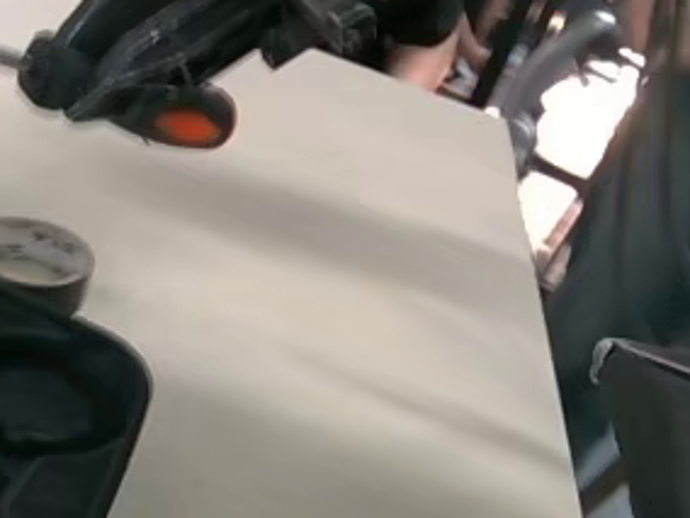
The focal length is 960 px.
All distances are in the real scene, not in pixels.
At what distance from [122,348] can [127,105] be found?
0.09 meters

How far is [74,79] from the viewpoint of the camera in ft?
1.04

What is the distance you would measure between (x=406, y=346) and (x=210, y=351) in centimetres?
9.6

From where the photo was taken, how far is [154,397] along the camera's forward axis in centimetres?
31.9

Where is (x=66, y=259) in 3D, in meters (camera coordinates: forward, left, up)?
(0.348, 0.103, 0.000)

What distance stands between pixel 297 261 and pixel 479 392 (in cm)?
10.1

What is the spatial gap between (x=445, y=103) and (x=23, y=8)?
0.32 metres

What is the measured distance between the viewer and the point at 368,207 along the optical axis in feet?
1.70

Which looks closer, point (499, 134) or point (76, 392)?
point (76, 392)

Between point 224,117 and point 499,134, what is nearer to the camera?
point 224,117

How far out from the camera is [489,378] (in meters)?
0.41

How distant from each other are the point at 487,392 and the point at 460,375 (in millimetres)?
13

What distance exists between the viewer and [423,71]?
88.5 centimetres

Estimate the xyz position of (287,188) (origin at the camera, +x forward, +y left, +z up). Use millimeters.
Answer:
(501, 30, 36)

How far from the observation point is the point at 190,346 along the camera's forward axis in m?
0.35

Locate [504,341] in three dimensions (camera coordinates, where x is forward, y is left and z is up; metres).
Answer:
(0.450, -0.071, -0.038)

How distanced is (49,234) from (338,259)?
0.487 feet

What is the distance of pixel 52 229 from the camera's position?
359mm

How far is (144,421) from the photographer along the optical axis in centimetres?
30.8

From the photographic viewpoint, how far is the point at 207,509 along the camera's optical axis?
284 mm
